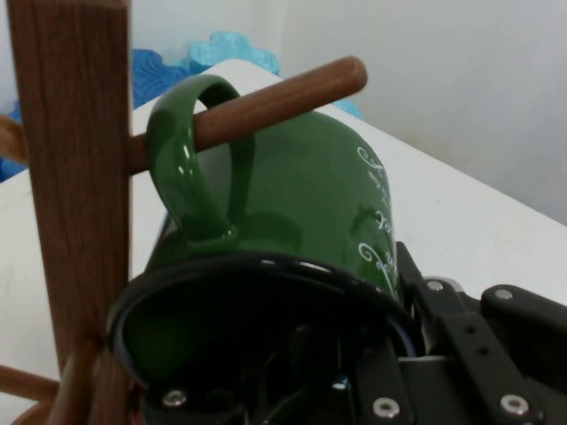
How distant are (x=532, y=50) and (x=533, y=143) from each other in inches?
6.50

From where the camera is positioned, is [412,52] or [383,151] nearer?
[383,151]

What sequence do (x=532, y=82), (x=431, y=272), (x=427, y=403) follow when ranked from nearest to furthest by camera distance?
(x=427, y=403) → (x=431, y=272) → (x=532, y=82)

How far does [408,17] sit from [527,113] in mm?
258

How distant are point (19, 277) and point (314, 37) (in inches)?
29.76

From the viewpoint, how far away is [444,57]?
0.924 meters

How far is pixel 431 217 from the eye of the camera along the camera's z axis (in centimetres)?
56.2

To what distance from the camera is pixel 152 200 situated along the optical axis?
1.618 ft

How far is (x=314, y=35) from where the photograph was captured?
3.336ft

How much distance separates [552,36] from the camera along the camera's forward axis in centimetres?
82.5

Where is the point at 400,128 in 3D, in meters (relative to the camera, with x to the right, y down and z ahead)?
(0.227, -0.162, 1.047)

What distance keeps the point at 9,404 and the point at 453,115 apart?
2.778 ft

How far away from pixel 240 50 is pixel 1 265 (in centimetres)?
45.2

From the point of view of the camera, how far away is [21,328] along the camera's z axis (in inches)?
15.45

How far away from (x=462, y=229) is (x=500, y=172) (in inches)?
19.48

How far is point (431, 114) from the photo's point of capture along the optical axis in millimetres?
997

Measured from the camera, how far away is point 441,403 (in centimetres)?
10.3

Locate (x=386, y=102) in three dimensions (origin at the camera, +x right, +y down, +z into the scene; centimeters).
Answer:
(19.6, -21.0, 102.7)

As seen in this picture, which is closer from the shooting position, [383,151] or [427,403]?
[427,403]

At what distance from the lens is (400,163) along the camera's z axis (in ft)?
2.020

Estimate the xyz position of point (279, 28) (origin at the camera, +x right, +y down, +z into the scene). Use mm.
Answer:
(-9, -348, 1022)

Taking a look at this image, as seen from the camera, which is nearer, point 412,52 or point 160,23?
point 160,23

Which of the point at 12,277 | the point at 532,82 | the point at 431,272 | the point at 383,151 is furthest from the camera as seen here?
the point at 532,82
